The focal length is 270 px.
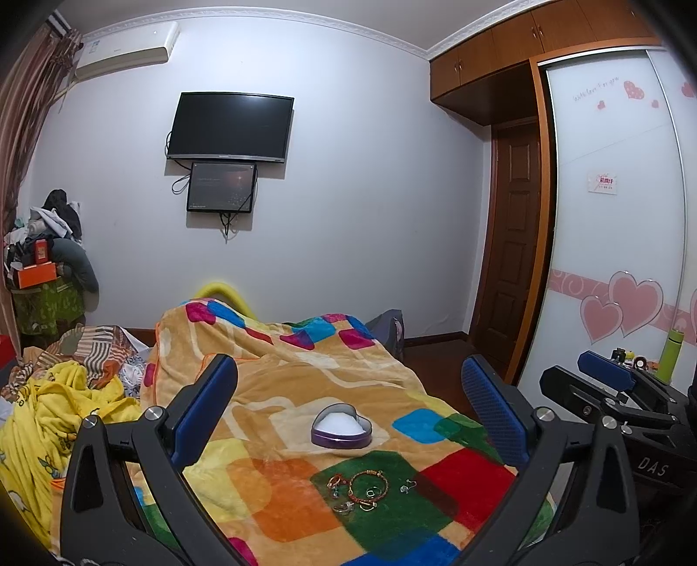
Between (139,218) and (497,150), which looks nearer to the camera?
(139,218)

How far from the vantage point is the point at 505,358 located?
1.839m

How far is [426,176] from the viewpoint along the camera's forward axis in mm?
1862

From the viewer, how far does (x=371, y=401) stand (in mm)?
517

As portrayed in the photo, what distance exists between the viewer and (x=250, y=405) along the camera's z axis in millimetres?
445

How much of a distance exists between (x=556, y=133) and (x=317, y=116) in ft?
4.638

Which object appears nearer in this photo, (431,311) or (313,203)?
(313,203)

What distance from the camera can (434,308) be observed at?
2172 mm

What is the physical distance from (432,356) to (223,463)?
1963mm

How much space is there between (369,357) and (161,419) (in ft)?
2.834

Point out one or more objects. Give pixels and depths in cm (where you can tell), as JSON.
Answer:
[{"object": "green bottle", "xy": [669, 355]}, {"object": "heart-shaped box", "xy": [341, 431], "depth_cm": 40.0}, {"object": "bracelet", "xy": [368, 483]}, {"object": "patchwork blanket", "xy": [279, 392], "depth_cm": 49.3}, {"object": "earring", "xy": [407, 486], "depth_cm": 28.9}]

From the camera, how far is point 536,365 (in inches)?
41.14

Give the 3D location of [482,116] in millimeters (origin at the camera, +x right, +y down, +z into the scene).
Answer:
(1135, -1398, 1764)

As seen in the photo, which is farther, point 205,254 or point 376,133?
point 376,133

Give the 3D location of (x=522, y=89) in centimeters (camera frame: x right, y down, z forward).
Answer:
(113.1, -125.7, 113.2)

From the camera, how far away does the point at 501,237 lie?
6.354ft

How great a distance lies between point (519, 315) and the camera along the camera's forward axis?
1.743m

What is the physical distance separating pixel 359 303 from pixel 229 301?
88.3 centimetres
